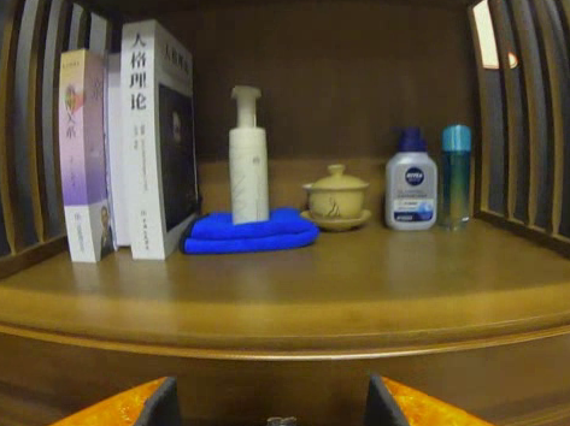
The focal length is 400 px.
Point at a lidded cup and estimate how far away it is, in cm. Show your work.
Position in the image: (336, 197)
Edge pixels: (307, 199), (366, 196)
Span in the image = √((366 - 307)² + (199 - 196)²) = 59 px
Real span ≈ 6.8 cm
Distance from the camera = focal length × real span / span in the image = 400 × 6.8 / 59 = 46.1 cm
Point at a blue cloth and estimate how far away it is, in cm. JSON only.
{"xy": [248, 232], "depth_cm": 38.4}
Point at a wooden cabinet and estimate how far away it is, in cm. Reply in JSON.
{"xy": [298, 344], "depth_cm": 20.4}
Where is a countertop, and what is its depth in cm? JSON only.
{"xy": [333, 284], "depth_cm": 28.3}
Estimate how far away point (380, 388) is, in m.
0.133
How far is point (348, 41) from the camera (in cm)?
48.9
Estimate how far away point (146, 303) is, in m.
0.255
